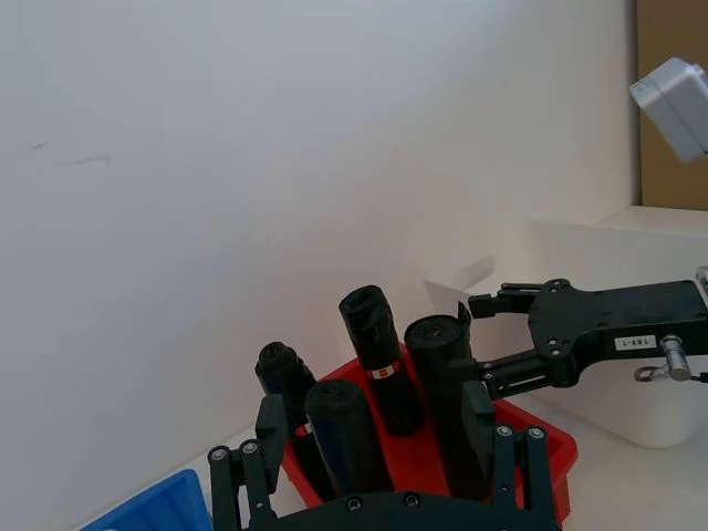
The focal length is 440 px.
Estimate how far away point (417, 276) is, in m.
0.624
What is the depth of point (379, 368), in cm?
41.0
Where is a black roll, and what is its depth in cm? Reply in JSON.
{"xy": [365, 309], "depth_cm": 38.9}
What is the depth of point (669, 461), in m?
0.350
